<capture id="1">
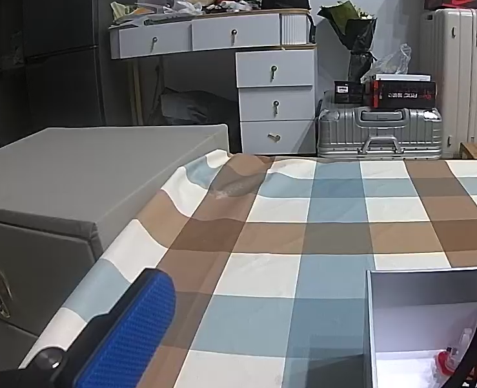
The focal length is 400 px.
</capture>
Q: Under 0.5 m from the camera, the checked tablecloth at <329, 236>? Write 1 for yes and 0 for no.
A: 1
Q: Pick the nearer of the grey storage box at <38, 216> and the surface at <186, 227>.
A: grey storage box at <38, 216>
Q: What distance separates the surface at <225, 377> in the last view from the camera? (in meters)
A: 0.222
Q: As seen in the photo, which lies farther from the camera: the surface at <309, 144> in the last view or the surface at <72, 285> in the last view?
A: surface at <309, 144> in the last view
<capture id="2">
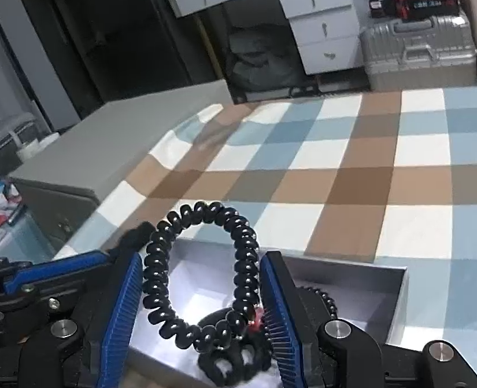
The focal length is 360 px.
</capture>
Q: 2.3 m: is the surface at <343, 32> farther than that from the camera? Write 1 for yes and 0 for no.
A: 0
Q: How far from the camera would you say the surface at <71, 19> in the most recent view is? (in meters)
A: 2.131
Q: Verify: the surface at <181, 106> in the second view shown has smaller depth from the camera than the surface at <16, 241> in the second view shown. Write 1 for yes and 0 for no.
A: 1
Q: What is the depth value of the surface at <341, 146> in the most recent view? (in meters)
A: 0.424
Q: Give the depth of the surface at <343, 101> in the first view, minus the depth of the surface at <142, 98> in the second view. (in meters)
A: 0.703
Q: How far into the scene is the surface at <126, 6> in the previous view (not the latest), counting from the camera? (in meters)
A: 1.835
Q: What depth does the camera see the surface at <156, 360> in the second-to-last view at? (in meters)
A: 0.241
